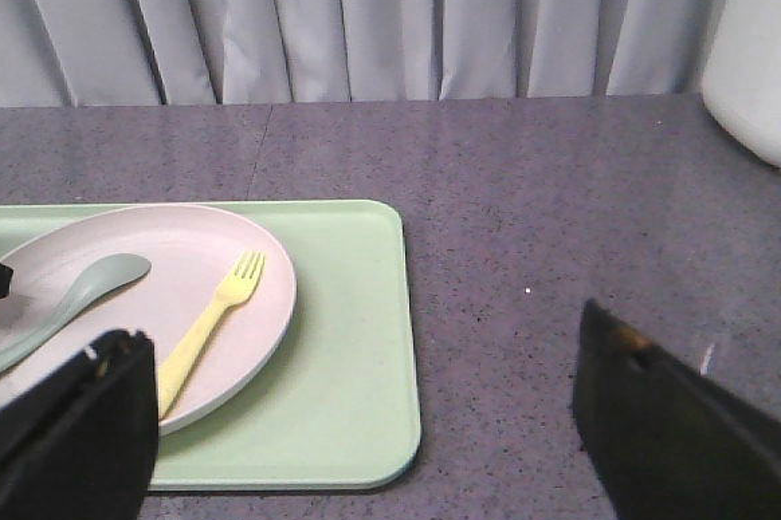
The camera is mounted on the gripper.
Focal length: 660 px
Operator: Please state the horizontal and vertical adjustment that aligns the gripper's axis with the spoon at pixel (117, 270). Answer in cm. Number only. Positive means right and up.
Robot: [-17.4, -15.4]
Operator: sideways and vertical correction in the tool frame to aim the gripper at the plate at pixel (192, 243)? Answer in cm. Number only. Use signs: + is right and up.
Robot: [-12.7, -15.0]
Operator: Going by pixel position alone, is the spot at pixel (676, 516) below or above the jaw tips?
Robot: below
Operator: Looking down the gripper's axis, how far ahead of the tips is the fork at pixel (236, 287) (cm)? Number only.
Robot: 32.3
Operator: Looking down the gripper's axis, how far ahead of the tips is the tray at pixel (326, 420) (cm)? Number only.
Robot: 21.8
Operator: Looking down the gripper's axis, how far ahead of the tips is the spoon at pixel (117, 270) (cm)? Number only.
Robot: 33.6
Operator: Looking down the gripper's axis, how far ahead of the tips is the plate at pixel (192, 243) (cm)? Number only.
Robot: 37.3
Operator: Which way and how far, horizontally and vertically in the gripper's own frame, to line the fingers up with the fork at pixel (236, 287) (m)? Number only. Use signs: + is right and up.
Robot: [-0.085, -0.161]
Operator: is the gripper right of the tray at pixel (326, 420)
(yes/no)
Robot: yes
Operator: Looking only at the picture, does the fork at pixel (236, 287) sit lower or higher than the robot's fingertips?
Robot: higher
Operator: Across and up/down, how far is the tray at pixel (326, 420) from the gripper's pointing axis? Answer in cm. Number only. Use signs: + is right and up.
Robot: [-1.7, -19.1]
